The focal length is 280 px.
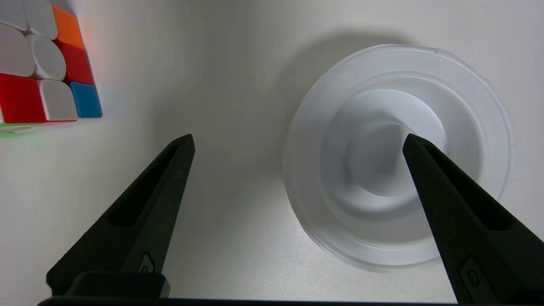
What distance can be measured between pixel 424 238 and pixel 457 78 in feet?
0.262

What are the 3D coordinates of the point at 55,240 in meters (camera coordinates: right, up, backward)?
(-0.124, -0.048, -0.156)

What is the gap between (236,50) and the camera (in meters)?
0.148

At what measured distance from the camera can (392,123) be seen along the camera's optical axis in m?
0.146

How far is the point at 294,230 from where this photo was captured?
0.533 feet

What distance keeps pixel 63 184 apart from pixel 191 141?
8.7 cm

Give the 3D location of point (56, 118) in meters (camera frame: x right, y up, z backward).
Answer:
(-0.093, 0.016, -0.116)

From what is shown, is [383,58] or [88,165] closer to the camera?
[383,58]

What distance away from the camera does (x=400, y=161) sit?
5.86 inches

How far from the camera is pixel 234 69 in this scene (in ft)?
0.490

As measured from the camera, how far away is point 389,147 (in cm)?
14.8

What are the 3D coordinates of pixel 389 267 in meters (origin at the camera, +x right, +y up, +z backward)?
(0.057, -0.055, -0.136)

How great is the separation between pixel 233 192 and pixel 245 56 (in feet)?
0.246

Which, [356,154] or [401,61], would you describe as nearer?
[401,61]

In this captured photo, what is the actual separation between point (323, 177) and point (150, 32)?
0.118 m

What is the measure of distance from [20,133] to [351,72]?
0.172 metres

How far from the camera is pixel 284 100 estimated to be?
0.501 ft

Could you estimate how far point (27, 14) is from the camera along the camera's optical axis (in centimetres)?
11.0

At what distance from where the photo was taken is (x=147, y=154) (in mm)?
152

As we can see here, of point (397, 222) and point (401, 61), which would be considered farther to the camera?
point (397, 222)

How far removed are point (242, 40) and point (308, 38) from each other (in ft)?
0.117
